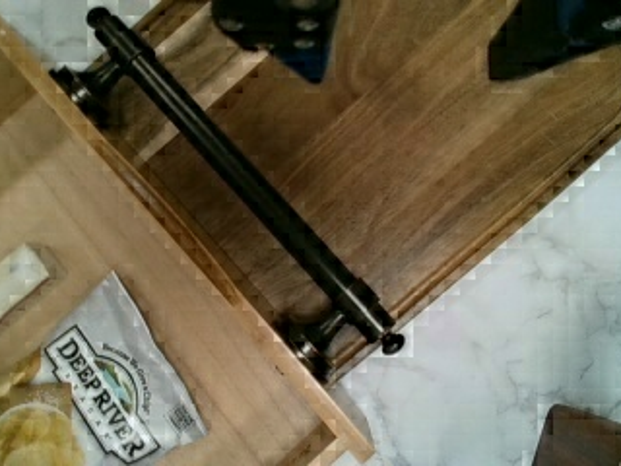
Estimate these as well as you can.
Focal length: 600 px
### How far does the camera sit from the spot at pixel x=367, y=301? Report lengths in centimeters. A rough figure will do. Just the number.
37

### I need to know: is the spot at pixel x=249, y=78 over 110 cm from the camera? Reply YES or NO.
NO.

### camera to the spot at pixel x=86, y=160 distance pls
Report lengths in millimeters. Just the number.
449

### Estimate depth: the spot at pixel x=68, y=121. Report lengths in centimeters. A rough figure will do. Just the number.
37

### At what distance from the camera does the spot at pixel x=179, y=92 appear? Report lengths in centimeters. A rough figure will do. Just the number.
39

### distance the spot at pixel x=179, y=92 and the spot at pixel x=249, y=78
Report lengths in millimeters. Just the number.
86

